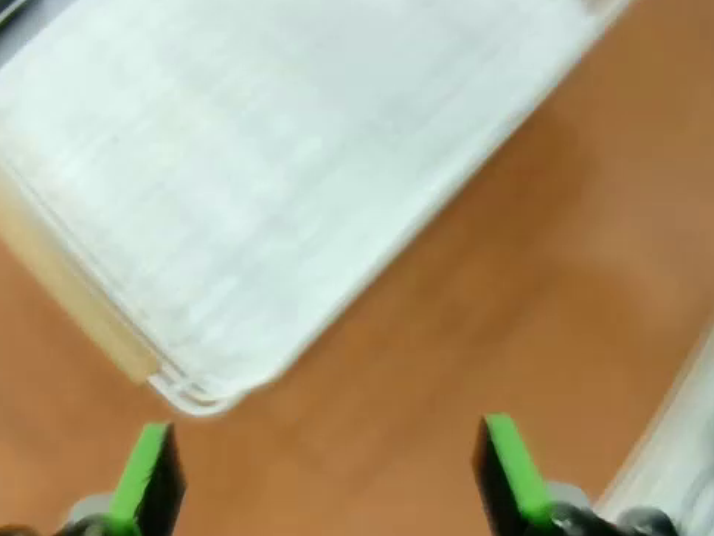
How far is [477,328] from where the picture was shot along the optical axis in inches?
14.80

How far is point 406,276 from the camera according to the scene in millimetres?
373

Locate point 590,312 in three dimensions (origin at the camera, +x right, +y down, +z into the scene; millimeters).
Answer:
(184, 33, 394)

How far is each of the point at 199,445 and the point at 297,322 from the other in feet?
0.345

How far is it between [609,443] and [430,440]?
155 mm

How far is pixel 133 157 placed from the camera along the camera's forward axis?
35.1cm

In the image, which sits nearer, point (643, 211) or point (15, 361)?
point (15, 361)

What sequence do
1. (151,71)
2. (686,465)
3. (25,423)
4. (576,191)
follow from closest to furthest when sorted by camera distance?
(25,423), (151,71), (576,191), (686,465)

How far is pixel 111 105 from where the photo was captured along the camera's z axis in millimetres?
355

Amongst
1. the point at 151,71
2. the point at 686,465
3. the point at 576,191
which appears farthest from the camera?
the point at 686,465

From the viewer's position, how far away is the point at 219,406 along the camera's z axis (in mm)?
330

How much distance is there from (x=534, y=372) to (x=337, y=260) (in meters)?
0.168

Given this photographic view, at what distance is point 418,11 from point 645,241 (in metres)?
0.269

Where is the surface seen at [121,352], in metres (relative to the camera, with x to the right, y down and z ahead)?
(-0.098, 0.035, 0.207)

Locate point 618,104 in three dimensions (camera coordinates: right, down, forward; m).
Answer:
(0.238, -0.148, 0.430)

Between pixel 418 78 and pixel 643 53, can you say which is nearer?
pixel 418 78

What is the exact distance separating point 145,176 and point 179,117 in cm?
5.0

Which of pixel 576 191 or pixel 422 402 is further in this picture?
pixel 576 191

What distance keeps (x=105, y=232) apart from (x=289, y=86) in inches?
6.65

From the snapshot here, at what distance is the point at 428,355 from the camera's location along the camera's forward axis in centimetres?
36.7

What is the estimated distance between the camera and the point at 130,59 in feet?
1.189

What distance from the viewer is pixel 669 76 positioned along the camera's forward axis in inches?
17.72

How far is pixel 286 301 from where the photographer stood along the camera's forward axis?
0.351 m
